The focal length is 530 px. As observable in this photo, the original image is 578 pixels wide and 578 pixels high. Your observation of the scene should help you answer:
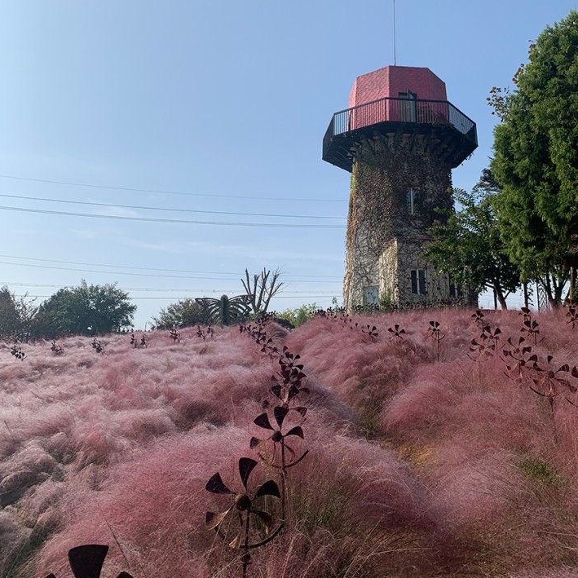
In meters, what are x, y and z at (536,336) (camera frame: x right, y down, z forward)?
(3.78, 0.72, 8.00)

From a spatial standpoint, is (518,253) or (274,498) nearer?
(274,498)

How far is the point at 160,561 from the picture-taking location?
2.65 metres

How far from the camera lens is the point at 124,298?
44012mm

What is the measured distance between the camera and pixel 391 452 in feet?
15.8

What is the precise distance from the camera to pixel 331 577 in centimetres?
271

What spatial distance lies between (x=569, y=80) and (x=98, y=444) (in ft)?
43.5

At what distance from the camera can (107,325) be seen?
41.6 m

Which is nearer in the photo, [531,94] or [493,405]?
[493,405]

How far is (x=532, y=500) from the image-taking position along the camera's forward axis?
3.22m

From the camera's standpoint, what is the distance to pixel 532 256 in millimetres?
13027

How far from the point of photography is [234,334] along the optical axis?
14.6 meters

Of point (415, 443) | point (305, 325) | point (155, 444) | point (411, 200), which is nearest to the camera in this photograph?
point (155, 444)

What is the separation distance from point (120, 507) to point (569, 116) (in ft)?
43.2

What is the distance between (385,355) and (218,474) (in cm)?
651

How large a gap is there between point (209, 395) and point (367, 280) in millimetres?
18608

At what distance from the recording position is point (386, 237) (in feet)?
77.8

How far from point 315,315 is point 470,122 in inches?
524

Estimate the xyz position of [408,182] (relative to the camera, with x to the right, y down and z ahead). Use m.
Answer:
(5.47, -4.87, 23.95)

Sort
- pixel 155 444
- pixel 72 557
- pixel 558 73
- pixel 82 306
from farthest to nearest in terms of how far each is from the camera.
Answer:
pixel 82 306 > pixel 558 73 > pixel 155 444 > pixel 72 557

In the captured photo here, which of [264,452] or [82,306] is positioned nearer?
[264,452]

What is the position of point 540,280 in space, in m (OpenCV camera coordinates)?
(7.02, -0.23, 14.63)

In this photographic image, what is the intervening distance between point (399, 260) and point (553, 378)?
1828cm
